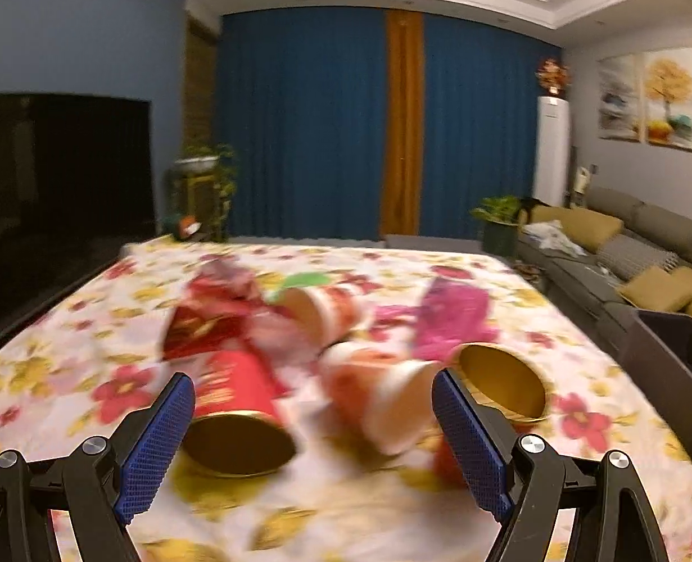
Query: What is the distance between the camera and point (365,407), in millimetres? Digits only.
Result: 216
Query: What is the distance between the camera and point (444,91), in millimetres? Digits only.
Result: 2883
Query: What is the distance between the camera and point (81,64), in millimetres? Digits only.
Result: 986
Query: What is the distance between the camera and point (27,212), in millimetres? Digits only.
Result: 804
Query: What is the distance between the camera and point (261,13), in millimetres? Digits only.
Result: 2580
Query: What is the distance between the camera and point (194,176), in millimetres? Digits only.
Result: 2057
